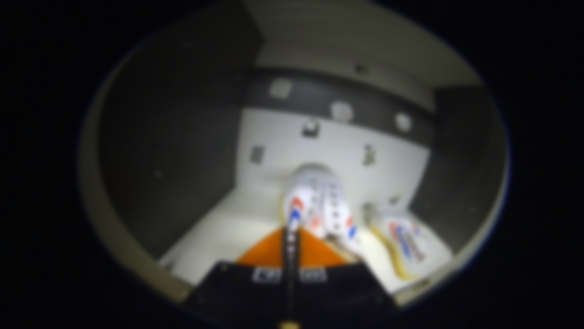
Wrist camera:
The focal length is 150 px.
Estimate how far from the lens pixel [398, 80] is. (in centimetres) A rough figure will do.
About 35 centimetres from the camera.
